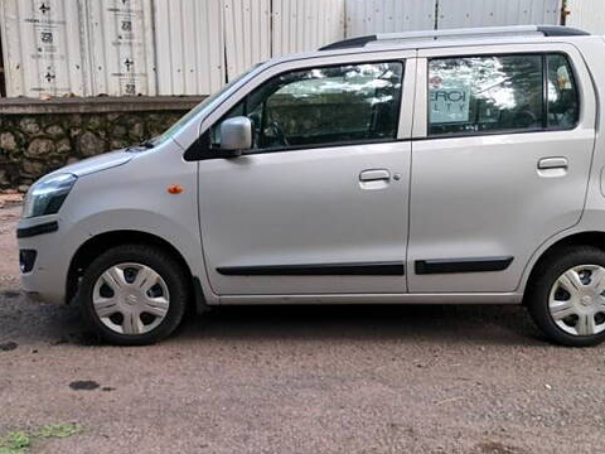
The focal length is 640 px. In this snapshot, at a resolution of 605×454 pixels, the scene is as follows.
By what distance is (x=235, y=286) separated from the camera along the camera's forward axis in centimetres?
404

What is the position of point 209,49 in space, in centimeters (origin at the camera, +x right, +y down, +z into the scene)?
(-132, -252, 913)

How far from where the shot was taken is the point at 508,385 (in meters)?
3.59

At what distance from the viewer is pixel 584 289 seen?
391 cm

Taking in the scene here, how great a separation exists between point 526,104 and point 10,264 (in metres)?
4.56

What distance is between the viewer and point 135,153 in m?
4.09

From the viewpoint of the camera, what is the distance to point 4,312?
4783mm

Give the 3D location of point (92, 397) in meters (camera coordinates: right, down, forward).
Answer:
(-1.13, 0.92, 3.51)

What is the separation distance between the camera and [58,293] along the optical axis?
4099 mm

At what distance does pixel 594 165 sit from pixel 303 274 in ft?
6.15

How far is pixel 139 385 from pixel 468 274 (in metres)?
2.05

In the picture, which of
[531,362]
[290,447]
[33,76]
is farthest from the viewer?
[33,76]

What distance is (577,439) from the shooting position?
306 centimetres

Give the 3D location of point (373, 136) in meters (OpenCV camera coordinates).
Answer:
(0.44, -0.56, 3.93)

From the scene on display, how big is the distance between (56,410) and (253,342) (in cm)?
128

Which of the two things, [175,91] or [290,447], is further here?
[175,91]

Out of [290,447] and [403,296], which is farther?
[403,296]

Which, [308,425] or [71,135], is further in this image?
[71,135]

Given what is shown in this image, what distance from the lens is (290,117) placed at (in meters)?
4.00

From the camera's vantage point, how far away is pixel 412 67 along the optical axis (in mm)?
3935

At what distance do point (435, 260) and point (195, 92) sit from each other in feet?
19.9

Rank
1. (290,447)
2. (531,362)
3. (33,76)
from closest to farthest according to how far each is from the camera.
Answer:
(290,447)
(531,362)
(33,76)

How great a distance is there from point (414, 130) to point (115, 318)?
87.0 inches
